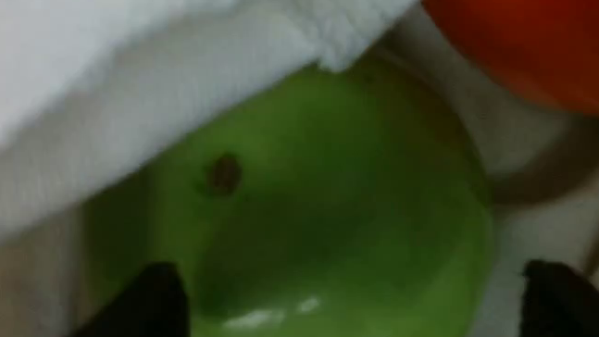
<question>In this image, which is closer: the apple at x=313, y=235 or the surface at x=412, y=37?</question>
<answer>the apple at x=313, y=235</answer>
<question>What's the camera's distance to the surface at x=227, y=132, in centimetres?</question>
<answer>12.8cm</answer>
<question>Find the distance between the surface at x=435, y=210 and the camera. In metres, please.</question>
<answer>0.133m</answer>
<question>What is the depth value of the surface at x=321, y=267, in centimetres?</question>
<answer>12.5cm</answer>
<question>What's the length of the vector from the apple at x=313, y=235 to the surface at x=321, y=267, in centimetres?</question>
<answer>0.5cm</answer>
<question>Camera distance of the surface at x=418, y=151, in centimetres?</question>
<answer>13.3cm</answer>
